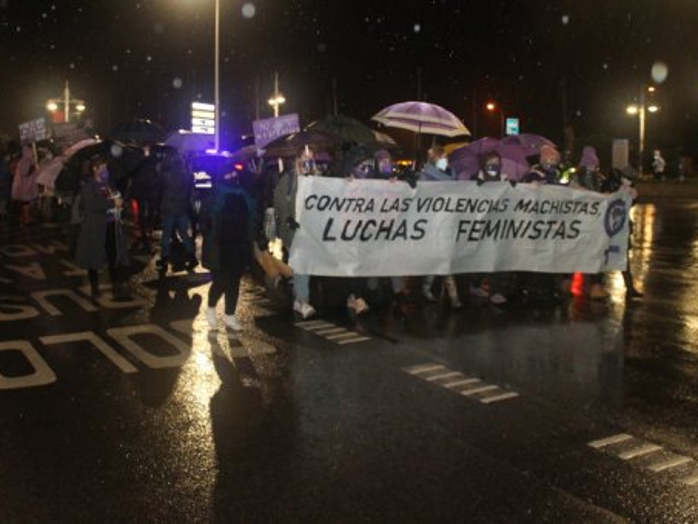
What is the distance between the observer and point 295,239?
30.5 feet

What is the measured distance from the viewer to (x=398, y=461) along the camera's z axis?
5.18 meters

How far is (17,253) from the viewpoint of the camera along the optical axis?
15.6 meters

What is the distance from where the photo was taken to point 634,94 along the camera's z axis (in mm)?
51627

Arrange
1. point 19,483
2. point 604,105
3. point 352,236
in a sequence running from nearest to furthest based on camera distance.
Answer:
point 19,483 < point 352,236 < point 604,105

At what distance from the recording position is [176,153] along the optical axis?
14187mm

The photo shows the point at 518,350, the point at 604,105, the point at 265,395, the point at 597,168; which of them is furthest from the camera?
the point at 604,105

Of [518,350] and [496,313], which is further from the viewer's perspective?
[496,313]

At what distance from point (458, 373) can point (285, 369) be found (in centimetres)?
142

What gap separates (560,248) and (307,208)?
11.7 feet

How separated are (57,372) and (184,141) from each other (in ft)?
42.7

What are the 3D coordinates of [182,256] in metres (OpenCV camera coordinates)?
(-2.61, -0.08, 13.73)

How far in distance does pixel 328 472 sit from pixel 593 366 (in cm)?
344

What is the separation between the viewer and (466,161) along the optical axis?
13.4m

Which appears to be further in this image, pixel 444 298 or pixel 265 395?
pixel 444 298

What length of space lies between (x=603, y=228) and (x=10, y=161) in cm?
1667

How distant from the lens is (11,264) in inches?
556

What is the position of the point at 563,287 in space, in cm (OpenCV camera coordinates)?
(273, 32, 1144)

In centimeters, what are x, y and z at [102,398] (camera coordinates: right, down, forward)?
(-182, 100, 643)

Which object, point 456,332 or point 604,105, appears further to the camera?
point 604,105

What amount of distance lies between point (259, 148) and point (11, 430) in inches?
478

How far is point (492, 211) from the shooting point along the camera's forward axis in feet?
34.8

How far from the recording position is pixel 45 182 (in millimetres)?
19493
